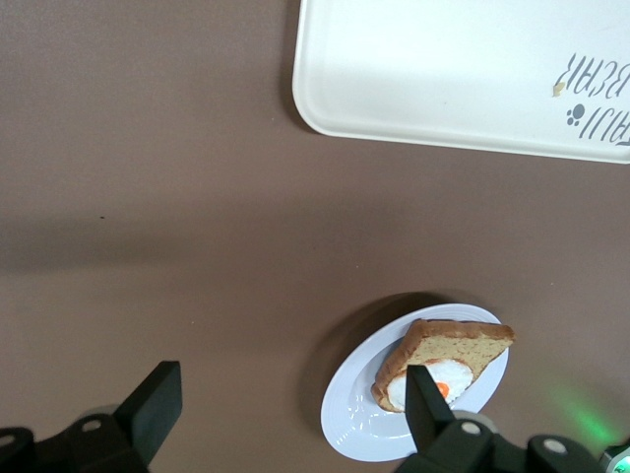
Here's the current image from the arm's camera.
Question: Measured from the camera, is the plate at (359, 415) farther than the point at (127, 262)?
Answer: Yes.

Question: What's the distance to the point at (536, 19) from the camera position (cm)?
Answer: Maybe 29.2 cm.

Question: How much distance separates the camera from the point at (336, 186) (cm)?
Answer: Looks like 30.7 cm.

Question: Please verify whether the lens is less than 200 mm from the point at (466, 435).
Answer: Yes.

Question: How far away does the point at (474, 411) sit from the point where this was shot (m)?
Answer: It's 0.453 m away.

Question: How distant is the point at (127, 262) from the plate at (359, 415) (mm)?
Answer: It comes to 285 mm.

